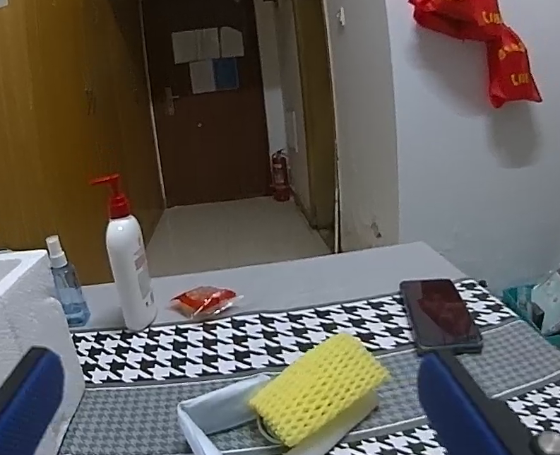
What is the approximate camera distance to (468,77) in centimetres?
139.8

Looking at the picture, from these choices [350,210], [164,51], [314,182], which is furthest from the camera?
[164,51]

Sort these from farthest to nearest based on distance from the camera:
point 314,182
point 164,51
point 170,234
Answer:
point 164,51
point 170,234
point 314,182

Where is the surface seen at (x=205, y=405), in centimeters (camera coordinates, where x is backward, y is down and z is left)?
(-33.4, 14.7, 5.9)

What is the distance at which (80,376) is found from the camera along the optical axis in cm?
40.3

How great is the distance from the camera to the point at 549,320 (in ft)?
4.67

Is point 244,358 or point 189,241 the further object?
point 189,241

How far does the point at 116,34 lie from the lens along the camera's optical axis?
2.63 metres

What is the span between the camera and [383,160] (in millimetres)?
1611

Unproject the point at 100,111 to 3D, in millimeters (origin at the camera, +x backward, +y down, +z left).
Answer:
(-2188, -643, 981)

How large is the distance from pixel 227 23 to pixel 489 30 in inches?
115.24

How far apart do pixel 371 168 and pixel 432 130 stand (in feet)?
1.20

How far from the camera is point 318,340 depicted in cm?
48.6

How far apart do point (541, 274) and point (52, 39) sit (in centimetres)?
235.5

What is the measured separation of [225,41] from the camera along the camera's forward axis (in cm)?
368.9

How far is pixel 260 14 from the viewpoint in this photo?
3.64 m

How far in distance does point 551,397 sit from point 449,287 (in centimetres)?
23.1

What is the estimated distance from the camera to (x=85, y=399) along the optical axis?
0.40m

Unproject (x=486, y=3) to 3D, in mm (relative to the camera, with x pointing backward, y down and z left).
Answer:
(-1208, -751, -717)

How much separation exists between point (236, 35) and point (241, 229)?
1.82 m

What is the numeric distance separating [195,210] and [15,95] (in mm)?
2626

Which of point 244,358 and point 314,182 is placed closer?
point 244,358

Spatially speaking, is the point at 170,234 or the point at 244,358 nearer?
the point at 244,358
